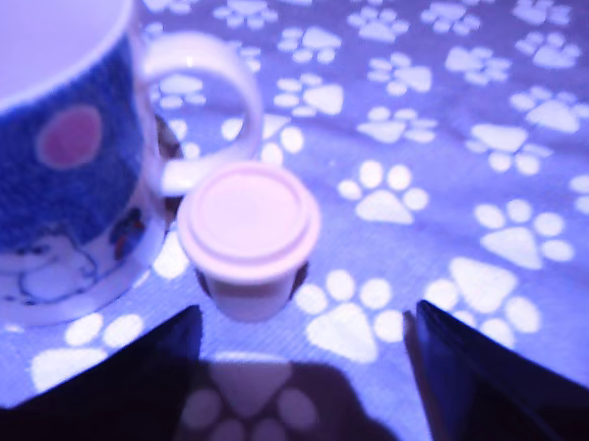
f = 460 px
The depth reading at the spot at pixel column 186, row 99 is 8.0in.
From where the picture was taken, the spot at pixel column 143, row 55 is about 4.2in away.
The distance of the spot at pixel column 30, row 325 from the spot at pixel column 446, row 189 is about 5.9in.
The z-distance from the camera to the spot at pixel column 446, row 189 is 7.0in.
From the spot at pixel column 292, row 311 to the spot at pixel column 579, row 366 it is 3.4in.
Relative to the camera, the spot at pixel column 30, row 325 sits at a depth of 5.3in.
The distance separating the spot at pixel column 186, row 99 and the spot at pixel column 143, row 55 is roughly 3.8in.
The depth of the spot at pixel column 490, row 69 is 9.1in.
